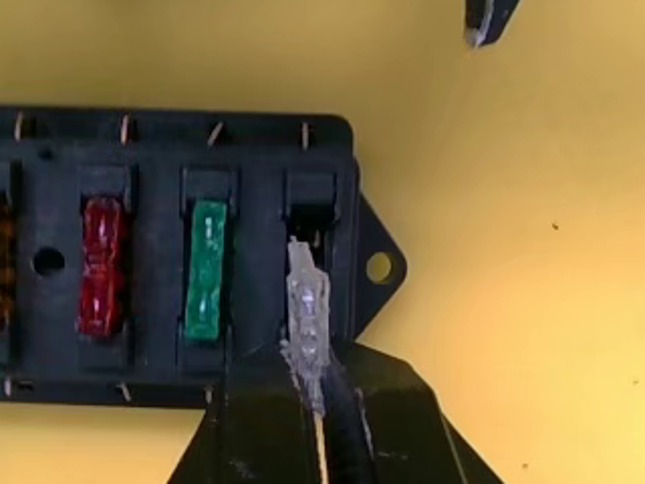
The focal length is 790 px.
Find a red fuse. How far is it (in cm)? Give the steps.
Location: (103, 285)
Edge pixels: (99, 338), (107, 199)
Size in pixels = sqrt((107 - 99)^2 + (338 - 199)^2) = 139 px
Physical size: about 2.2 cm
Depth = focal length * physical size / size in pixels = 790 * 2.2 / 139 = 12.5 cm
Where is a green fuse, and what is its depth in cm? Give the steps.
Location: (202, 325)
Edge pixels: (201, 342), (210, 201)
Size in pixels = sqrt((210 - 201)^2 + (342 - 201)^2) = 141 px
Physical size: about 2.2 cm
Depth = focal length * physical size / size in pixels = 790 * 2.2 / 141 = 12.3 cm
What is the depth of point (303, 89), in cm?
14.2
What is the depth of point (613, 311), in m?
0.148
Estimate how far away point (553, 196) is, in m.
0.145
